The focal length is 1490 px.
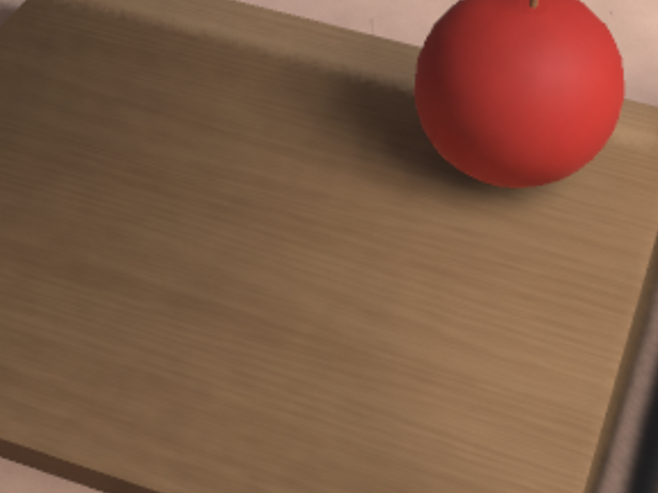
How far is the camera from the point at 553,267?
1.547ft

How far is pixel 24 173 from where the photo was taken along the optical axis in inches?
19.23

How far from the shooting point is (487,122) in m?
0.46

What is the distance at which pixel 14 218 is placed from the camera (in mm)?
472

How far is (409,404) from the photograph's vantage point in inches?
16.79

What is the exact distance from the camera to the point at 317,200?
48.8cm

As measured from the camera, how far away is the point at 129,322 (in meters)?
0.44

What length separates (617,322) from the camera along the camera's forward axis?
456 millimetres
